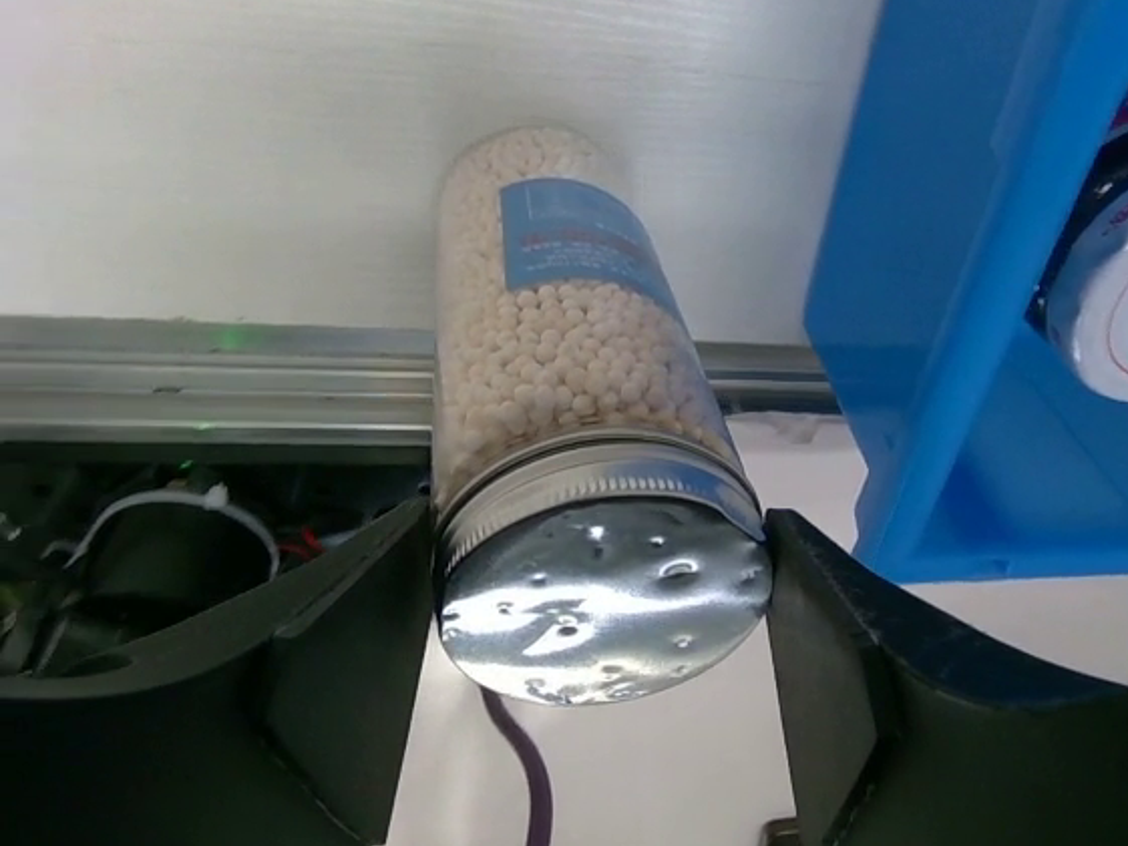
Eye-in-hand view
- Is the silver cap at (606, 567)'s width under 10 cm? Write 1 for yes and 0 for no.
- 1
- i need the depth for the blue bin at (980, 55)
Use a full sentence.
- The scene depth at the blue bin at (980, 55) is 16.8 cm.
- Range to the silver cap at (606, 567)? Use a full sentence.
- The estimated depth of the silver cap at (606, 567) from the camera is 12.3 cm.
